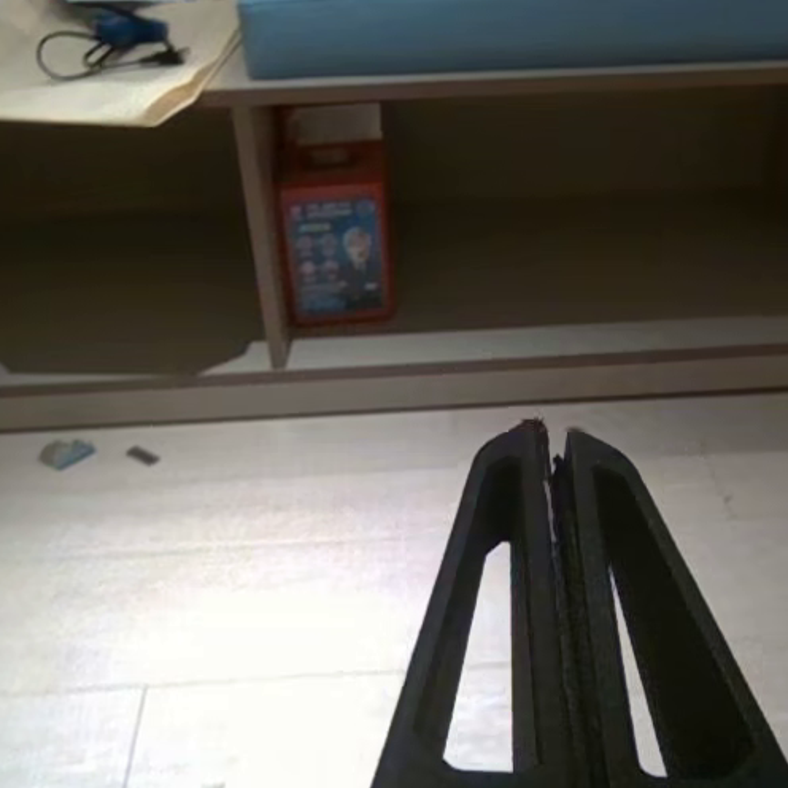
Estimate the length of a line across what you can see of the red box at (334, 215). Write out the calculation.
True size ≈ 22.5 cm
Edges: (330, 145), (341, 323)
Apparent size = sqrt((341 - 330)^2 + (323 - 145)^2) = 178 px
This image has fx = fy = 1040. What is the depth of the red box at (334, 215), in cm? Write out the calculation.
Depth = focal length * true size / apparent size = 1040 * 22.5 / 178 = 131.5 cm
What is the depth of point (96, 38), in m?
1.148
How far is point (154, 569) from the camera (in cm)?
113.2
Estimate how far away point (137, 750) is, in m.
0.946
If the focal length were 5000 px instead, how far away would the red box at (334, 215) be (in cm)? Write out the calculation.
Depth = focal length * true size / apparent size = 5000 * 22.5 / 178 = 632.0 cm
